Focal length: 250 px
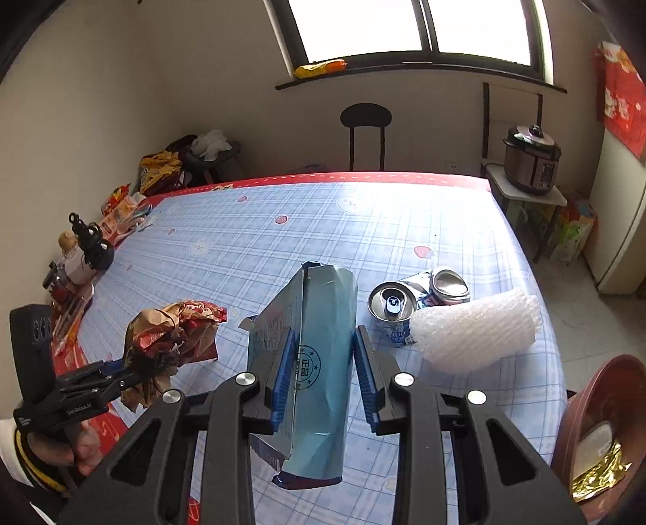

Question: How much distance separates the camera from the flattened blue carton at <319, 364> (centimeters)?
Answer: 10.7 centimeters

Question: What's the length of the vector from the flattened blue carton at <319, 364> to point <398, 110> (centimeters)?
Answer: 128.7 centimeters

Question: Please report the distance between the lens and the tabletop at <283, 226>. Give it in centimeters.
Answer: 45.6 centimeters

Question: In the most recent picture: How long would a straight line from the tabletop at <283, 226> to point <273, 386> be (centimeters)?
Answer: 40.2 centimeters

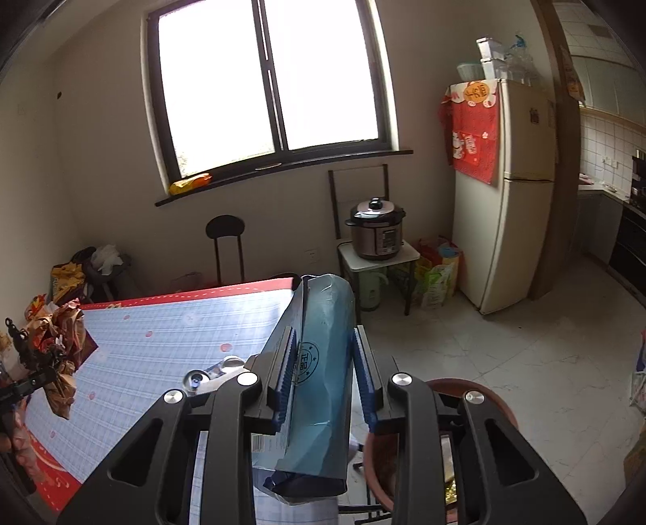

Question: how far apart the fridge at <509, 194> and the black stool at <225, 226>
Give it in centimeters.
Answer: 144.6 centimeters

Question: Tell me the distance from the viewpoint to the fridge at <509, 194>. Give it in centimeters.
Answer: 91.1 centimeters

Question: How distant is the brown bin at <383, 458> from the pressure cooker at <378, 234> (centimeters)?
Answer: 96.7 centimeters

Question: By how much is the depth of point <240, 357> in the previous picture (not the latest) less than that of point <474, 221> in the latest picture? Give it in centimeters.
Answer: 96.5 centimeters

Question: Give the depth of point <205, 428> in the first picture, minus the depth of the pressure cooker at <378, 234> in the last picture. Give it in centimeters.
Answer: -109.3 centimeters

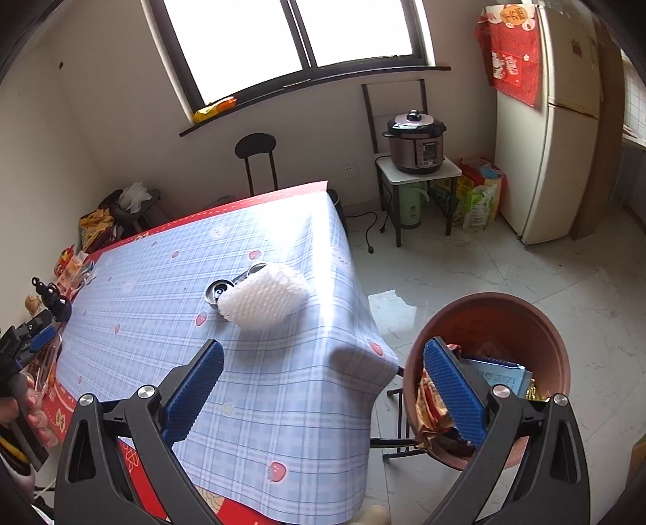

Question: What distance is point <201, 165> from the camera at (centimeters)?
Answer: 129.5 centimeters

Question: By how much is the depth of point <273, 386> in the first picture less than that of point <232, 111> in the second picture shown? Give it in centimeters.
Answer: 111.6 centimeters

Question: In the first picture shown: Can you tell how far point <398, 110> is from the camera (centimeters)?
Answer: 101.2 centimeters

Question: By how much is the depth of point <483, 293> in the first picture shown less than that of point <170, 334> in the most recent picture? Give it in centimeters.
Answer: 13.4 centimeters

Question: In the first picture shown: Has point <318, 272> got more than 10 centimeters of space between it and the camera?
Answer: yes

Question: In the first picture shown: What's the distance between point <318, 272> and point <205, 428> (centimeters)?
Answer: 9.0 centimeters

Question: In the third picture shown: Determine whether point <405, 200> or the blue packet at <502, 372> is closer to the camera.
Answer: the blue packet at <502, 372>

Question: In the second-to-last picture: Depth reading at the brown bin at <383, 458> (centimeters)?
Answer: 35.6 centimeters

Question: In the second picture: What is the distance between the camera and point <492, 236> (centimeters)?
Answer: 111.8 centimeters

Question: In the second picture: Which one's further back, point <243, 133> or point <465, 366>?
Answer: point <243, 133>

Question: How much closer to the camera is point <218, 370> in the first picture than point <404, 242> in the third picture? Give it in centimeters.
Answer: 111.2 centimeters

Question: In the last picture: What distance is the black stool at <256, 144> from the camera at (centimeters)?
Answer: 109.2 centimeters

